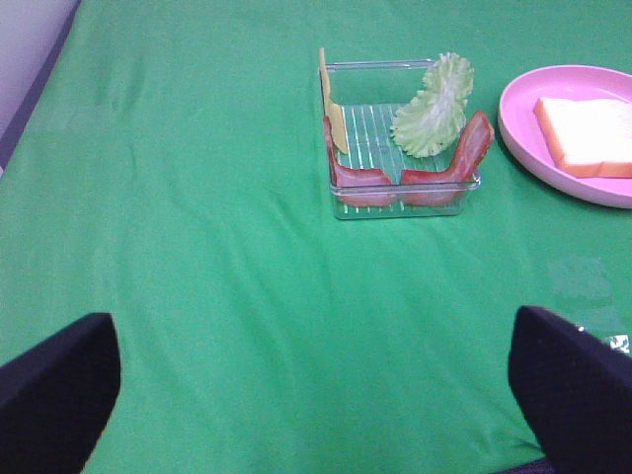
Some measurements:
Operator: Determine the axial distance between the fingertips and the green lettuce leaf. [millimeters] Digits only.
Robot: 395
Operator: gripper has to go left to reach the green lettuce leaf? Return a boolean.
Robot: False
